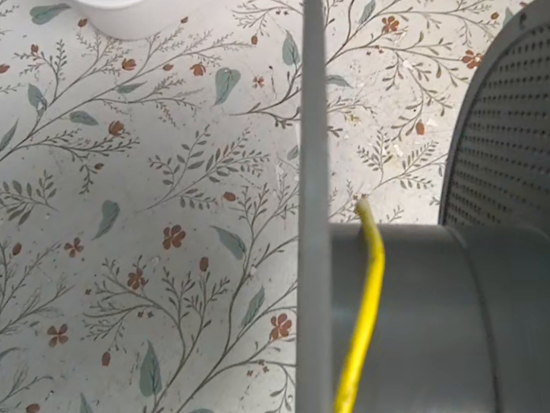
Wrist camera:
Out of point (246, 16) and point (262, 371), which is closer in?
Point (262, 371)
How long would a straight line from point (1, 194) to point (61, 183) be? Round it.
4 cm
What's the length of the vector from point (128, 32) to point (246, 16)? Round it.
10 cm
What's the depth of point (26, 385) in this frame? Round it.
37 cm
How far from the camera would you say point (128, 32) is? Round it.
42 cm
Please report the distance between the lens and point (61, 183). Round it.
41 cm
